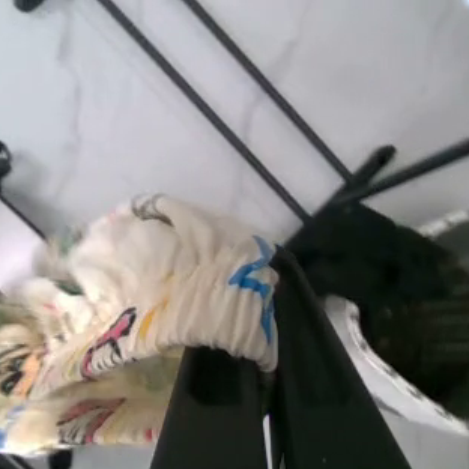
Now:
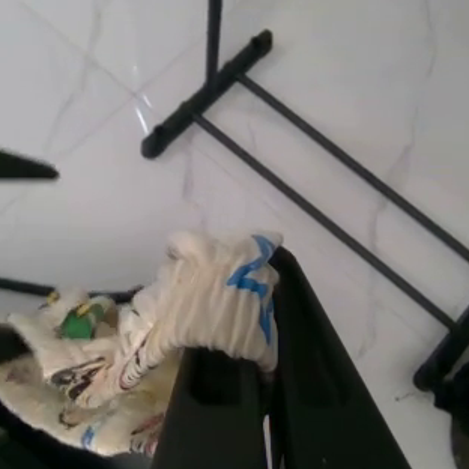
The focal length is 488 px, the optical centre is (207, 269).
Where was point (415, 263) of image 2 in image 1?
[282, 158]
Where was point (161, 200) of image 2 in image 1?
[34, 60]
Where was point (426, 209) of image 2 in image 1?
[299, 108]
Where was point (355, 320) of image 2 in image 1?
[219, 205]
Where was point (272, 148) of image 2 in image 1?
[158, 22]
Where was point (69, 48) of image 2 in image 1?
out of view
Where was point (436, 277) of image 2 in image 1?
[299, 173]
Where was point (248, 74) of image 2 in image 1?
out of view
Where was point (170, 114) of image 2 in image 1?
out of view
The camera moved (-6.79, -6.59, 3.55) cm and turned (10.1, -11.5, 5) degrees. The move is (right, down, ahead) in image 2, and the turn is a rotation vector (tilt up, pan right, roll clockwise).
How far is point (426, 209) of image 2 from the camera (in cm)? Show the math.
Match in image 1: (299, 108)
Lens distortion: small
Without the rotation = (299, 108) rotated by (-10.1, 11.5, -5) degrees = (388, 181)
Disparity in x = 388 - 426 = -38 px
Pixels from centre = 388 - 207 = 181 px
Depth = (focal length · move right - pixels from centre · move ahead) / disparity = (488 · (-6.79) - 181 · 3.55) / (-38) = (-3313.52 - 642.55) / (-38) = -3956.07 / (-38) = 104.1 cm
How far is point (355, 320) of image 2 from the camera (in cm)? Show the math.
Match in image 1: (219, 205)
Lens distortion: small
Without the rotation = (219, 205) rotated by (-10.1, 11.5, -5) degrees = (316, 286)
Disparity in x = 316 - 355 = -39 px
Pixels from centre = 316 - 207 = 109 px
Depth = (focal length · move right - pixels from centre · move ahead) / disparity = (488 · (-6.79) - 109 · 3.55) / (-39) = (-3313.52 - 386.95) / (-39) = -3700.47 / (-39) = 94.9 cm
